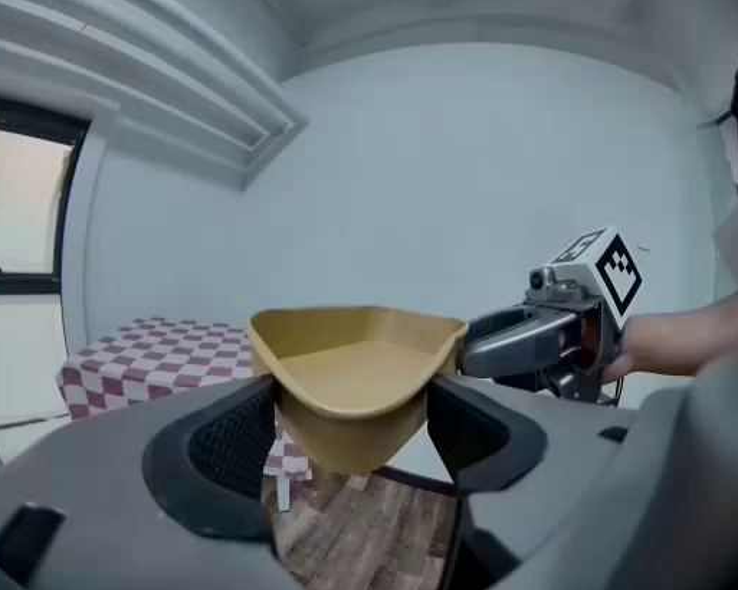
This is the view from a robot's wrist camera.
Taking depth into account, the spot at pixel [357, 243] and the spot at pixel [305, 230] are 326 mm apart.
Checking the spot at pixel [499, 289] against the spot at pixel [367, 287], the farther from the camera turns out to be the spot at pixel [367, 287].
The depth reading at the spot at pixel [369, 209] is 982 mm.
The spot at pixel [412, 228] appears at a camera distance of 921 mm.
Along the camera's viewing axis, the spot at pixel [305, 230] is 1119 mm out.
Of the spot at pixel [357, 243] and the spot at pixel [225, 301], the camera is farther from the spot at pixel [225, 301].
